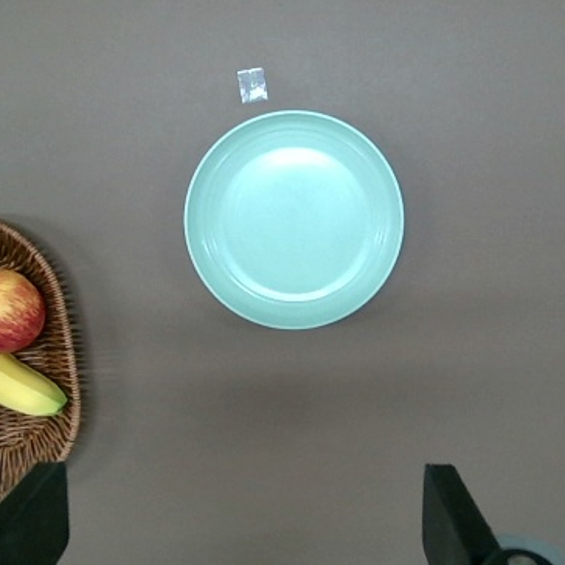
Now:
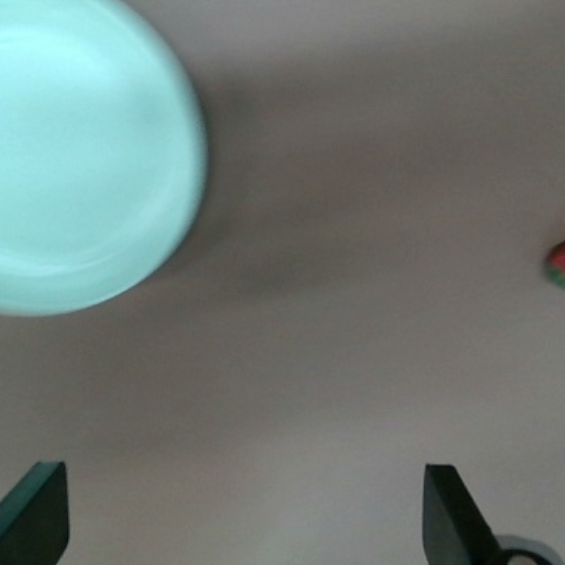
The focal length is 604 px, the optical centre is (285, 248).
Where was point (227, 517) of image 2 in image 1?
[354, 537]
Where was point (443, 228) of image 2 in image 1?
[552, 320]
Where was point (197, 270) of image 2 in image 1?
[376, 321]
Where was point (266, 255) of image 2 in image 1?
[425, 318]
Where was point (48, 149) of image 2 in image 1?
[302, 222]
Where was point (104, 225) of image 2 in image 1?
[324, 277]
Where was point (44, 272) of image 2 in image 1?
[277, 302]
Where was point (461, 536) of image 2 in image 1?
on the gripper
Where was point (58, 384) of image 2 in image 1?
[259, 390]
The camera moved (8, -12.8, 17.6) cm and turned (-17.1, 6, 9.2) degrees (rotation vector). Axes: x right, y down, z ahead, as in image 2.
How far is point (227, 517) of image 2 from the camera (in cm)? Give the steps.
In image 1: (354, 537)
Lens distortion: small
Without the rotation = (354, 537) rotated by (17.1, -6, -9.2) degrees = (314, 329)
Parallax in y = 329 - 517 = -188 px
Pixels from centre = 329 - 248 = 81 px
Depth = (focal length * move down - pixels from centre * move ahead) / parallax = (604 * (-12.8) - 81 * 17.6) / (-188) = (-7731.2 - 1425.6) / (-188) = -9156.8 / (-188) = 48.7 cm
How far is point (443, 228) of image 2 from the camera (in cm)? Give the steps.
In image 1: (552, 320)
Lens distortion: small
Without the rotation = (552, 320) rotated by (17.1, -6, -9.2) degrees = (477, 101)
Parallax in y = 101 - 228 = -127 px
Pixels from centre = 101 - 248 = -147 px
Depth = (focal length * move down - pixels from centre * move ahead) / parallax = (604 * (-12.8) - (-147) * 17.6) / (-127) = (-7731.2 - (-2587.2)) / (-127) = -5144 / (-127) = 40.5 cm
